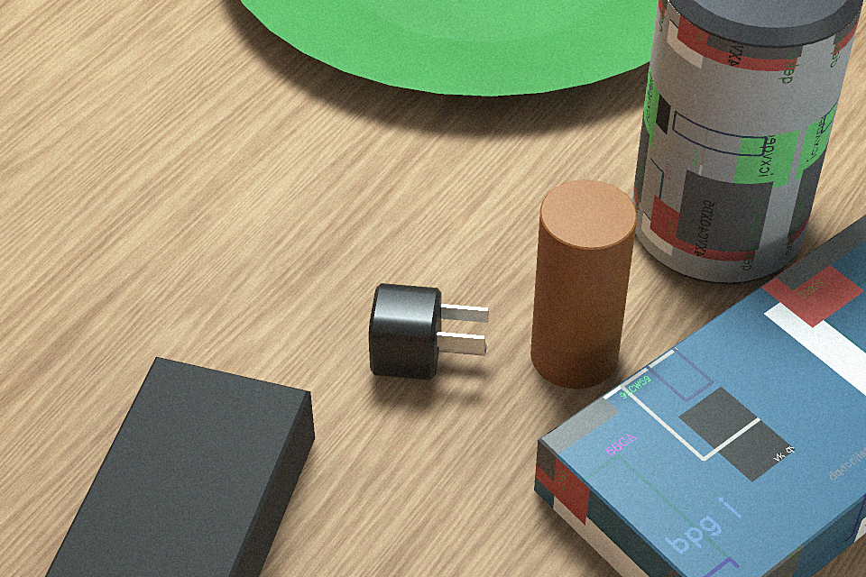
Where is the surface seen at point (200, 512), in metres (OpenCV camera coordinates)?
(-0.072, 0.070, 0.503)

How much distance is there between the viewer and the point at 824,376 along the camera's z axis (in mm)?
536

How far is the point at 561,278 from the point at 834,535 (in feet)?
0.388

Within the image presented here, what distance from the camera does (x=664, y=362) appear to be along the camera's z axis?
0.539 metres

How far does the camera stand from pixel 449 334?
1.828 feet

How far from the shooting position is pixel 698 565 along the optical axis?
0.488 metres

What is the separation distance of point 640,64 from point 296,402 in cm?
22.0

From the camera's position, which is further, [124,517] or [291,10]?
[291,10]

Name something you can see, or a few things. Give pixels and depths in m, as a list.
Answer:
- cylinder (581, 282): 0.527 m

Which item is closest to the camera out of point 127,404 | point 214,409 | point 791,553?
point 791,553

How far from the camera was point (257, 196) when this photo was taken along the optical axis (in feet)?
2.078

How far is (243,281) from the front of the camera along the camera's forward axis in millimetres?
604

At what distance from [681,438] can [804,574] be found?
0.057 m

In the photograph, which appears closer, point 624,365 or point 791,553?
point 791,553

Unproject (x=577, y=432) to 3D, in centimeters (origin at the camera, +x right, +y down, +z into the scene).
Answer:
(4.6, 4.6, 52.1)

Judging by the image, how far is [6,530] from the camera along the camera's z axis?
1.748 ft

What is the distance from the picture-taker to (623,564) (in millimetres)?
515

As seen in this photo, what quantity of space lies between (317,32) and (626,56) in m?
0.128
